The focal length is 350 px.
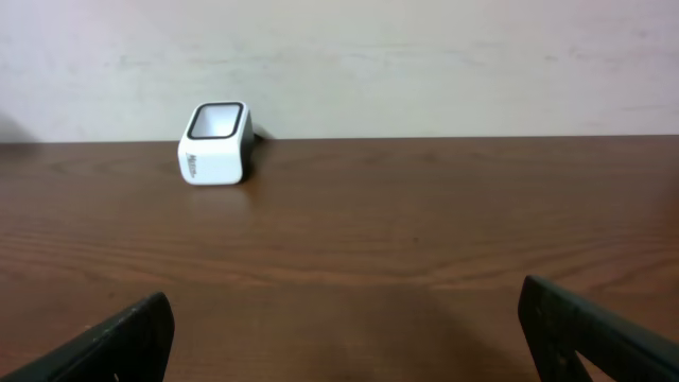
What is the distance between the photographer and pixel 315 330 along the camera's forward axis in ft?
0.929

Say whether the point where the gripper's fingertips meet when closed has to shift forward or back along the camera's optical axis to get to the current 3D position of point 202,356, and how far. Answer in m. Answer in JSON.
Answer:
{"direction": "forward", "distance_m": 0.172}

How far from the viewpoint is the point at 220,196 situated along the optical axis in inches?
18.52

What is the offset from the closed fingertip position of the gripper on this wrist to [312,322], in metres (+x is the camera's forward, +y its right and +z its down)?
(0.196, -0.020, 0.077)

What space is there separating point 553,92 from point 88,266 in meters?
0.685

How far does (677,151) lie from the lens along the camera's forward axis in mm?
527

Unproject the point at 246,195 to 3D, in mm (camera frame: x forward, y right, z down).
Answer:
(467, -122, 8)

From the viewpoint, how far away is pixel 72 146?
0.642 meters

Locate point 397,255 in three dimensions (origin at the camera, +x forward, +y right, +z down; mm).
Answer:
(355, 63, 68)

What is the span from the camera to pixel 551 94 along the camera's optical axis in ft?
1.820

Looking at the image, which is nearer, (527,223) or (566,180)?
(527,223)

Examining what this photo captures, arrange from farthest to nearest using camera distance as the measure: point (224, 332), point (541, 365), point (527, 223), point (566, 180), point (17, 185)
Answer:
1. point (17, 185)
2. point (566, 180)
3. point (527, 223)
4. point (224, 332)
5. point (541, 365)

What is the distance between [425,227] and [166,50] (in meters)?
0.502

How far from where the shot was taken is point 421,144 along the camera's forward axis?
0.586 metres

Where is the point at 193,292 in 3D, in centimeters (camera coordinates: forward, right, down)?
(32.4, -13.5, 9.7)

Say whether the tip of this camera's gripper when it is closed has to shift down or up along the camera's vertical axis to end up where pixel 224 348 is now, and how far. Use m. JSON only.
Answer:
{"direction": "down", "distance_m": 0.092}

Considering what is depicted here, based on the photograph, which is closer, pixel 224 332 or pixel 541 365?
pixel 541 365

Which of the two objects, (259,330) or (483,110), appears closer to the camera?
(259,330)

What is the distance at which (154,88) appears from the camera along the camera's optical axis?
1.970 feet

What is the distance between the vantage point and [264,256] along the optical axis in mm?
363

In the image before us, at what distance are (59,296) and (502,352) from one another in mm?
396

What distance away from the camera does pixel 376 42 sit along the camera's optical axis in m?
0.534

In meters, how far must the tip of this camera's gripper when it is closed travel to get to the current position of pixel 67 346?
0.060

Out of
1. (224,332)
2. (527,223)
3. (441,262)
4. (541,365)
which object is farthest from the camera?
(527,223)

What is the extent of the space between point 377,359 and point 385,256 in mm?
114

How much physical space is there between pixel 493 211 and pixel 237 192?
1.094ft
